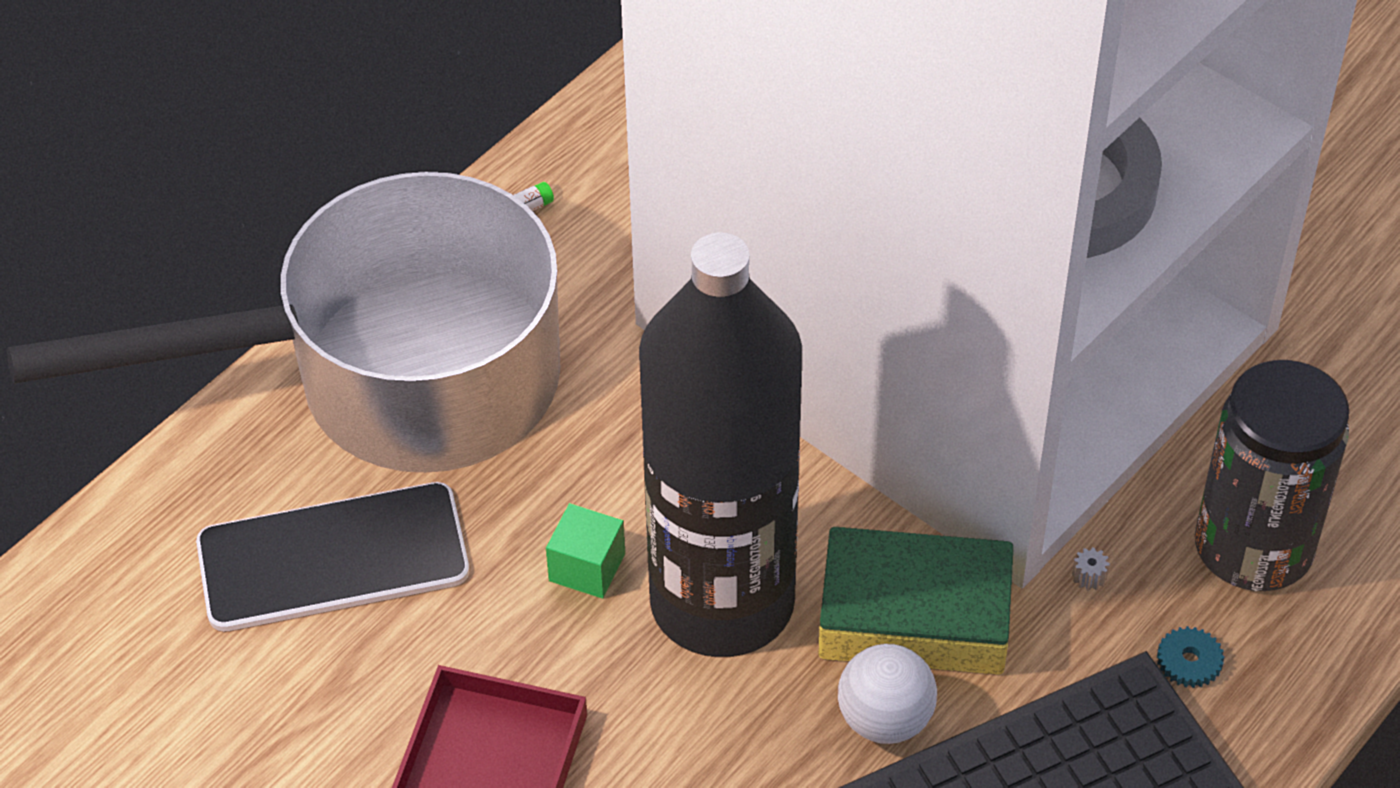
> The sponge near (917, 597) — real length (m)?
About 0.11 m.
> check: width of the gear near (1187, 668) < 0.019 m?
No.
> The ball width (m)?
Roughly 0.06 m.
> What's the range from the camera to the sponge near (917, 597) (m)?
About 1.61 m from the camera.
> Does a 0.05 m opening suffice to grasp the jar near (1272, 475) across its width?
No.
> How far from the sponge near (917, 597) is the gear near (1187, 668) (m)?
Roughly 0.16 m in a straight line.
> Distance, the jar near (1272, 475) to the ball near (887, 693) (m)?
The distance is about 0.25 m.
